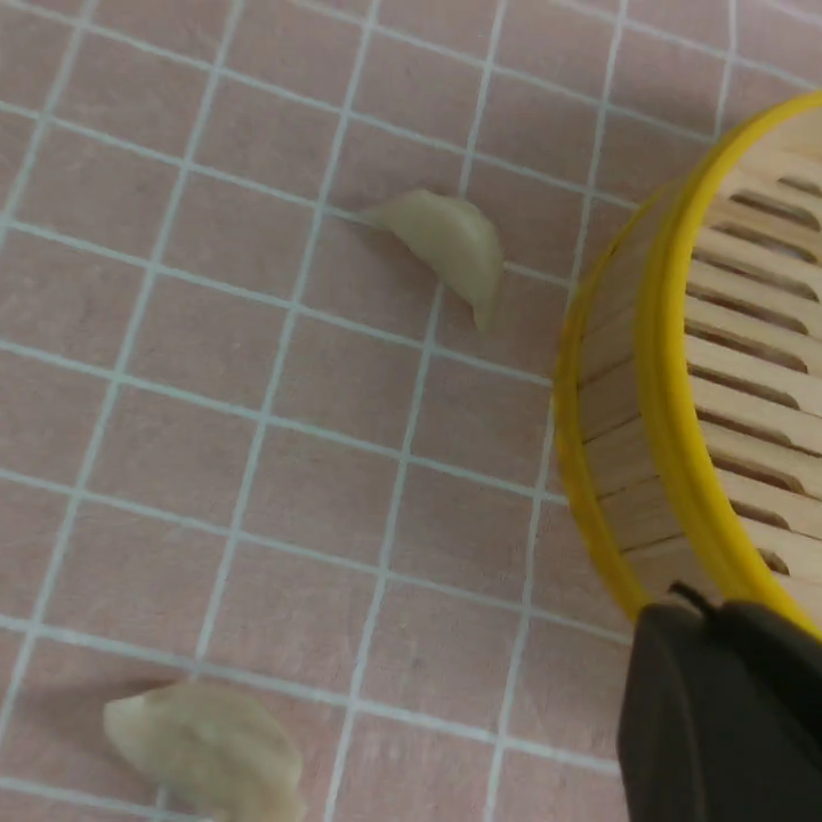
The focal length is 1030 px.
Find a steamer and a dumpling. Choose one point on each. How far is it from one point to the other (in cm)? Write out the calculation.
Steamer: at (655, 376), depth: about 30.0 cm
Dumpling: at (211, 748), depth: about 30.9 cm
Difference in the image plane: about 17.1 cm
Depth difference = 30.9 - 30.0 = 0.9 cm
Distance = sqrt(difference in the image plane^2 + depth difference^2) = sqrt(17.1^2 + 0.9^2) = 17.1 cm
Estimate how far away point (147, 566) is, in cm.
32.1
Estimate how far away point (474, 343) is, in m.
0.376
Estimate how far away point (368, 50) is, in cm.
40.6
